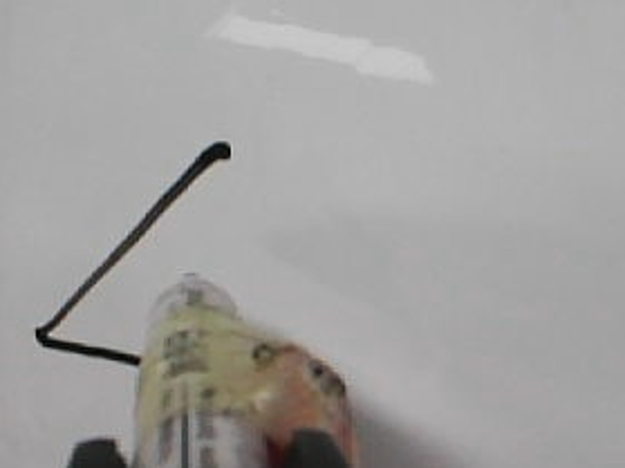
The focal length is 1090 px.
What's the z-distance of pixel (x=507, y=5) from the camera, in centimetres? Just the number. 19.4
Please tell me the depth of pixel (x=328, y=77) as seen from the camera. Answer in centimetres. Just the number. 21.7
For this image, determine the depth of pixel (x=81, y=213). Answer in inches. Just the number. 10.4
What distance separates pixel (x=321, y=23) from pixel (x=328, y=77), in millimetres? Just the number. 11
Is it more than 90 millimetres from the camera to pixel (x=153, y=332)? yes
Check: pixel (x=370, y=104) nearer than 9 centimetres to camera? no
